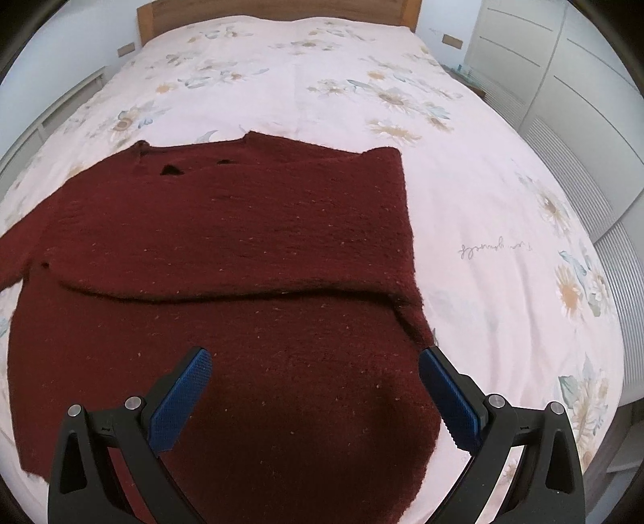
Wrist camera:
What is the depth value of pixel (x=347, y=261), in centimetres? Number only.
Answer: 18.7
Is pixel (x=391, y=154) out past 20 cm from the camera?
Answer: yes
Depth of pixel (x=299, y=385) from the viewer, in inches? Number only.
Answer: 6.0
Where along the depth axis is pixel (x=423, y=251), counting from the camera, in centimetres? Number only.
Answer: 21.9
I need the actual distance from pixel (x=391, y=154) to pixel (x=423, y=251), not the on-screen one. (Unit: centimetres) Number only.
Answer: 11.0
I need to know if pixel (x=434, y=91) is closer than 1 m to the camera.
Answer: yes
